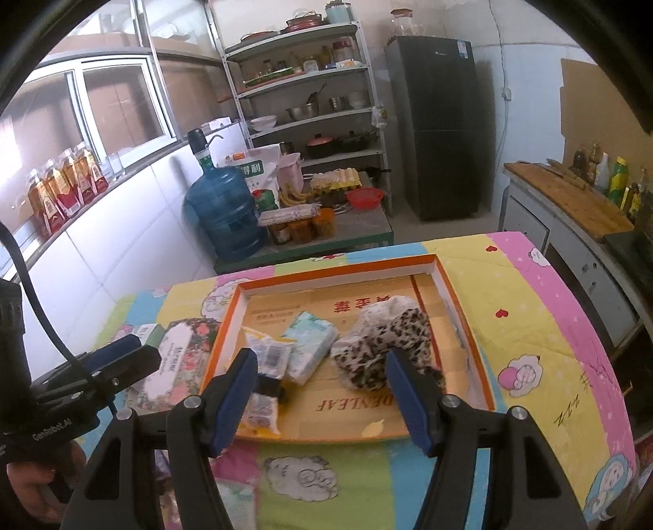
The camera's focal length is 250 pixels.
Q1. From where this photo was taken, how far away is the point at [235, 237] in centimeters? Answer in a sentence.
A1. It's 103.2 cm away.

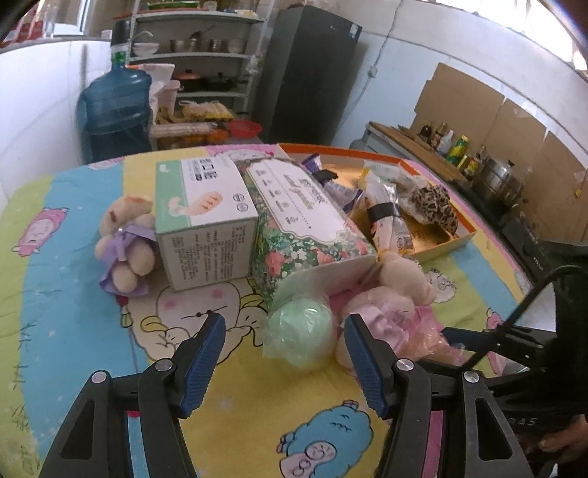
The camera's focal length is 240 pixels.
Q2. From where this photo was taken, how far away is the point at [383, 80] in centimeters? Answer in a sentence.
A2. It's 159.7 cm away.

